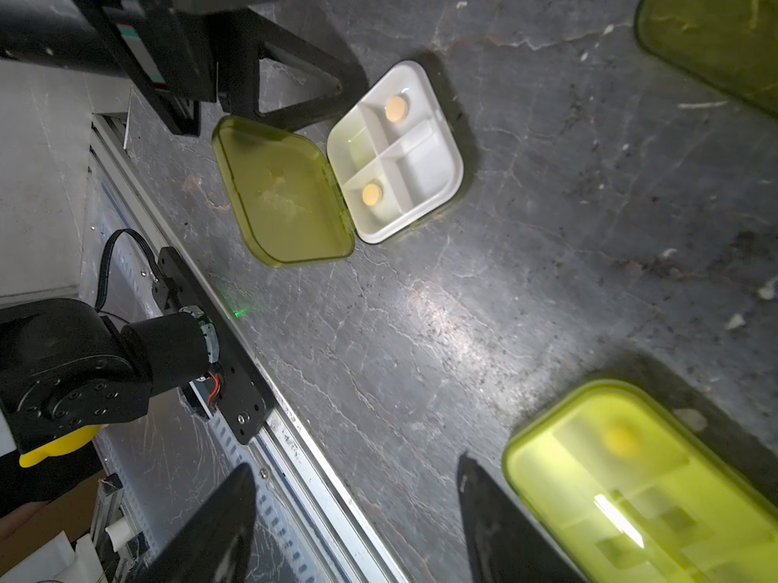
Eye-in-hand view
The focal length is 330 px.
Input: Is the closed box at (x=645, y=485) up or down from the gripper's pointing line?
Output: down
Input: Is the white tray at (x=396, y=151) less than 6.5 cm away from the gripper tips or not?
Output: Nope.
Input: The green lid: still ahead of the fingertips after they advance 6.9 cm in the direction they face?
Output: Yep.
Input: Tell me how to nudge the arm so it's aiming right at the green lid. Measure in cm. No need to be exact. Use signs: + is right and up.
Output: [-4, 6]
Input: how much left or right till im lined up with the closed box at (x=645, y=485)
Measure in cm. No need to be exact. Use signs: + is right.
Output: 11
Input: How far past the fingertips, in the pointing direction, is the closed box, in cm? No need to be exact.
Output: 2
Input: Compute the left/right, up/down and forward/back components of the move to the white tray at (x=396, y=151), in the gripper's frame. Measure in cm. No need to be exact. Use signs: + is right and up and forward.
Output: [1, 7, 12]
